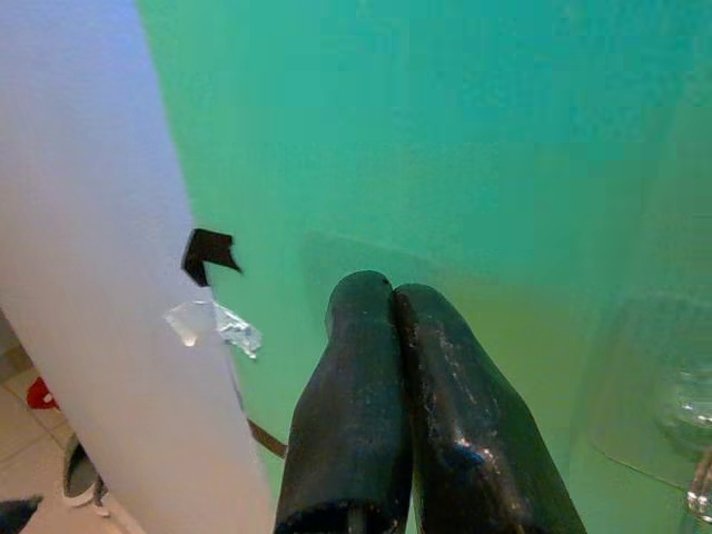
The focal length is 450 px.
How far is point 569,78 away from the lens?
0.090m

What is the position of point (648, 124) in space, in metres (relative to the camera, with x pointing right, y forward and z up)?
(0.056, 0.086, 0.026)

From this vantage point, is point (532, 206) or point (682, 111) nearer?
point (682, 111)

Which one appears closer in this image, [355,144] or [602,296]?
[602,296]

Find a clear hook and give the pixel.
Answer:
(701, 490)

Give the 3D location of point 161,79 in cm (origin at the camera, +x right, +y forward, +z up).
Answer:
(-7.8, 17.9, 7.3)

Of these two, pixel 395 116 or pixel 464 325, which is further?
pixel 395 116

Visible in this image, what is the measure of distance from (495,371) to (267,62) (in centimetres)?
11.6

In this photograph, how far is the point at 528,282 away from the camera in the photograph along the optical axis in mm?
116

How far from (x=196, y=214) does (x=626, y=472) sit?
0.622 feet

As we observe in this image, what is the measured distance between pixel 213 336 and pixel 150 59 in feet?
0.490

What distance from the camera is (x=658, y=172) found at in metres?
0.088

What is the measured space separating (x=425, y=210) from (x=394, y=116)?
2.7 centimetres

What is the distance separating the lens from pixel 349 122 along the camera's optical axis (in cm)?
12.9

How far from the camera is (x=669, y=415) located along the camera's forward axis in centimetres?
10.8

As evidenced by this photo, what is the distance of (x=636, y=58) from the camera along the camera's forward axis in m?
0.082

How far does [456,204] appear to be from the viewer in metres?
0.119

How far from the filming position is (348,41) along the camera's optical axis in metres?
0.118
